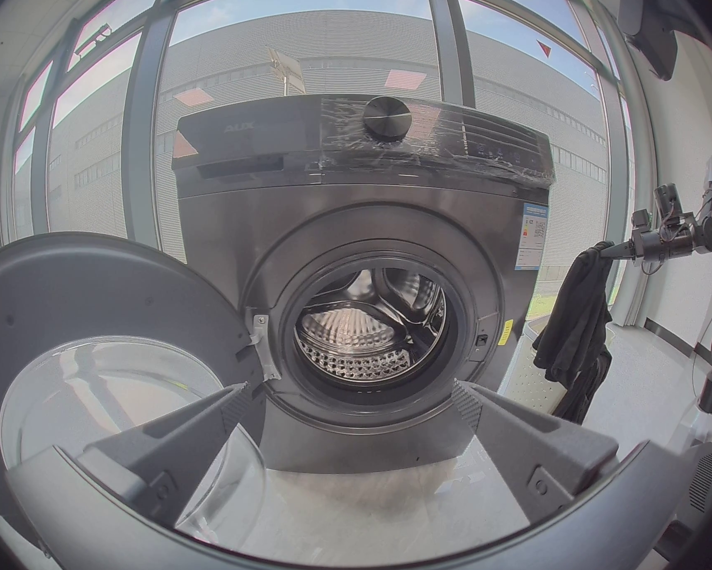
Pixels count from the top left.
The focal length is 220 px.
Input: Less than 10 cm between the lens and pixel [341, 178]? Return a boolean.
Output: false
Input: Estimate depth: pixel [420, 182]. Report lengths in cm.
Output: The estimated depth of pixel [420, 182] from the camera is 25.9 cm.
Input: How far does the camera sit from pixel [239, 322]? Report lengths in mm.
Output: The camera is separated from pixel [239, 322] by 266 mm.
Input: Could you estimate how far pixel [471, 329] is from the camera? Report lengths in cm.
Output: In this image, the depth of pixel [471, 329] is roughly 36.3 cm.
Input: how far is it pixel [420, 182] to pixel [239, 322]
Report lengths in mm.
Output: The real-world distance between pixel [420, 182] and pixel [239, 322] is approximately 303 mm.
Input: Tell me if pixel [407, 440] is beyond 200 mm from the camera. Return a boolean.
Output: true
